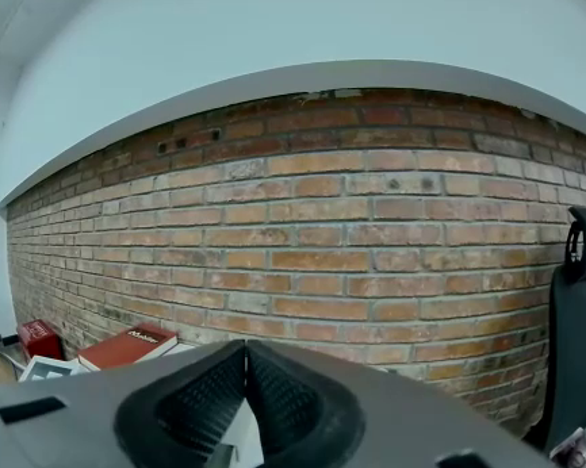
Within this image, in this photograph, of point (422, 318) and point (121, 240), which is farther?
point (121, 240)

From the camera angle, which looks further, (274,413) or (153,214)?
(153,214)

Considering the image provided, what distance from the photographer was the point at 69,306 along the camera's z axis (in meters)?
0.599

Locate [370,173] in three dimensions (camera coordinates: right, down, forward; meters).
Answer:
(0.179, -0.136, 0.460)

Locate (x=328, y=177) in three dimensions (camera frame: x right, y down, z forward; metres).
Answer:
(0.083, -0.129, 0.471)

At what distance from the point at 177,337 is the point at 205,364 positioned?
0.594 m

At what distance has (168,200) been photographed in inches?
20.49

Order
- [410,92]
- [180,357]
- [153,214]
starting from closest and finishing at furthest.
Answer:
[180,357]
[410,92]
[153,214]

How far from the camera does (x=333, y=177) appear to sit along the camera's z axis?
1.541 ft

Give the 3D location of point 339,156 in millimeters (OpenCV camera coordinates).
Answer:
(111, -180, 468)

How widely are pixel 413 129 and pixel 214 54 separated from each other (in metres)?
0.495

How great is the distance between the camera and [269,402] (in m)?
0.081

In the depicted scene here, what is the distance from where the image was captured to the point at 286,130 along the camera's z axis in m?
0.481

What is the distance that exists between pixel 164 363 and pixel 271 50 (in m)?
0.514

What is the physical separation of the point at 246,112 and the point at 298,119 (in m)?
0.142

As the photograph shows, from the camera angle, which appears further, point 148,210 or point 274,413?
point 148,210

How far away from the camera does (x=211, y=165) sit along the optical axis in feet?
1.654

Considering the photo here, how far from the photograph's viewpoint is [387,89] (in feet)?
1.471

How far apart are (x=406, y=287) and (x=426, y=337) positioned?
14.4cm

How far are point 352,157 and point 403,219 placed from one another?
0.182m

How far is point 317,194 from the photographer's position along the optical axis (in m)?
0.474

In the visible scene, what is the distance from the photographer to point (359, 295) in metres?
0.463

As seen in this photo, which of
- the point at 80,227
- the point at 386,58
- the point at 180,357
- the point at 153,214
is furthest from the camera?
the point at 80,227
